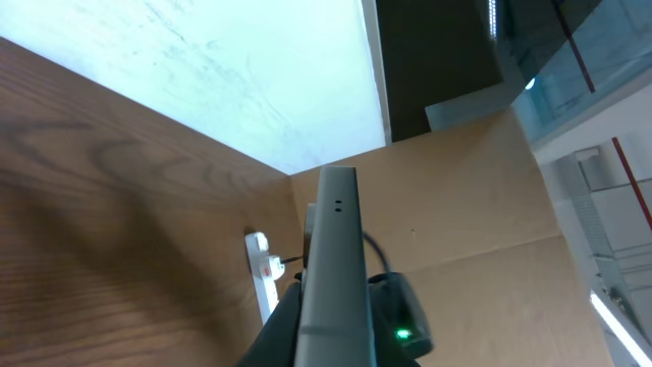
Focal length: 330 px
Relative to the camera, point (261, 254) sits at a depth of 0.72 meters.
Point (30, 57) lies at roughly 0.35 meters from the camera.
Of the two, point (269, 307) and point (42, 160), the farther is point (269, 307).
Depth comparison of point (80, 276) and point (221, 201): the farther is point (221, 201).
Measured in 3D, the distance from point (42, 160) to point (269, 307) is 0.49 meters.
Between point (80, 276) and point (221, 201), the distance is 0.34 meters.
